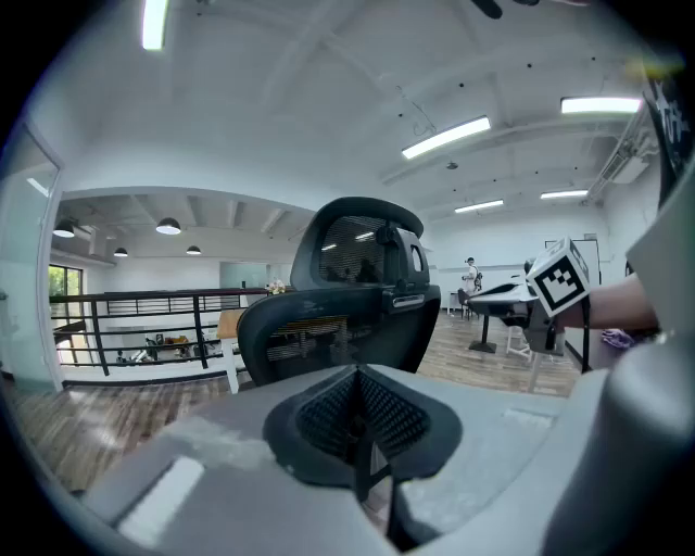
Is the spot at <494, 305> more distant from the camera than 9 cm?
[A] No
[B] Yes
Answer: [B] Yes
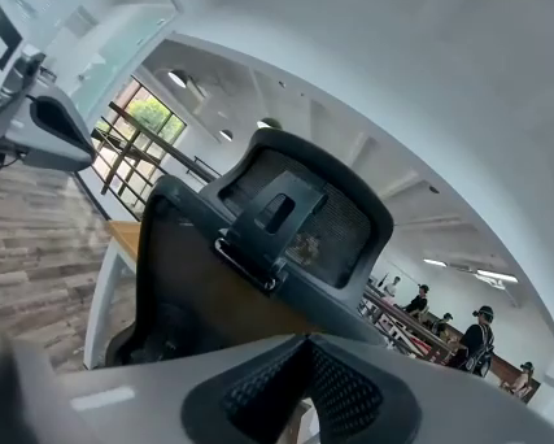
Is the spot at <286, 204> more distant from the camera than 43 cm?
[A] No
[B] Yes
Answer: [A] No
